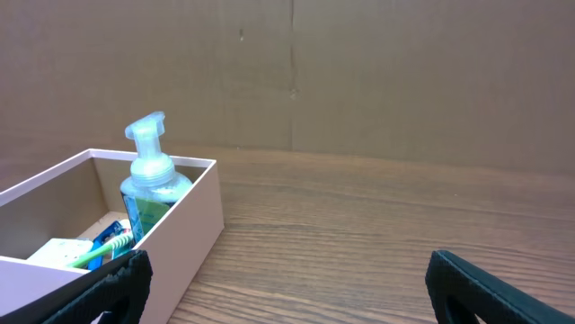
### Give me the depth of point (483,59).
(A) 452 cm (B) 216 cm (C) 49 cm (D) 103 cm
(C)

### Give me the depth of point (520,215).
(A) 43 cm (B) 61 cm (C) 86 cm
(A)

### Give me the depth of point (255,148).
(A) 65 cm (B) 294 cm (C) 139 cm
(A)

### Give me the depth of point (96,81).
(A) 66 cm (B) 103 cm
(A)

